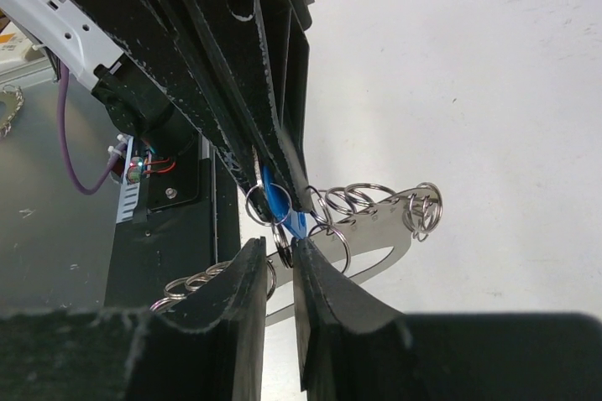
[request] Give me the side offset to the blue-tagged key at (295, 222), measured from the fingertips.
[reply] 0.3 inches right.
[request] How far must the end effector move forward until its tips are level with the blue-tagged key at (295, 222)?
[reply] Roughly 0.3 inches.
